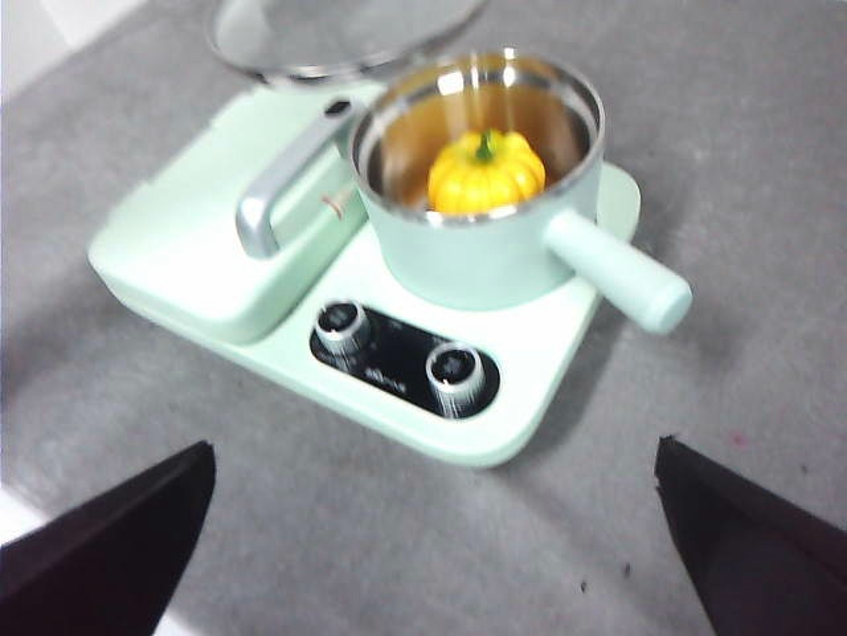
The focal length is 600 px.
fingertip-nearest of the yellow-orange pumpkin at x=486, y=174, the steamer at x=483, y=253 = The steamer
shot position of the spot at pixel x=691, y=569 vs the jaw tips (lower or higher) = Lower
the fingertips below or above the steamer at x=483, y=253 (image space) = Below
